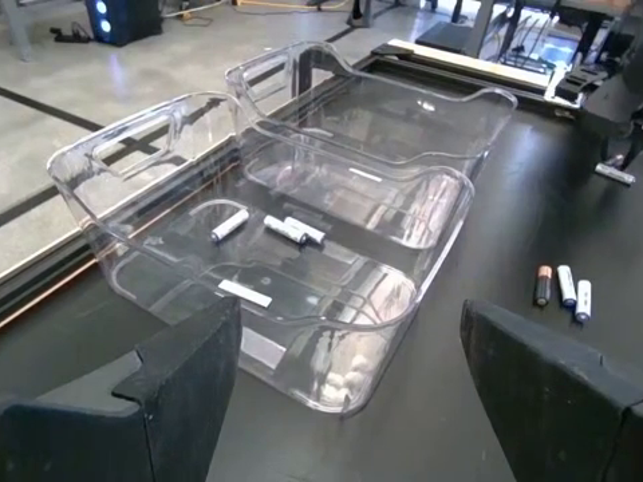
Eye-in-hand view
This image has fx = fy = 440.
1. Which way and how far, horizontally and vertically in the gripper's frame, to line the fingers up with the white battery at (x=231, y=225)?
left by 3.4 inches, down by 2.5 inches
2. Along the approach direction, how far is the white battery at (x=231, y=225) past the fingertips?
~11.3 inches
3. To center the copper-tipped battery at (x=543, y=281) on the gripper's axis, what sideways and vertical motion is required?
right by 7.3 inches, down by 4.0 inches
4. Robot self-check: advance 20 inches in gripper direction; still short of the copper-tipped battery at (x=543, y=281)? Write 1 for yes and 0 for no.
0
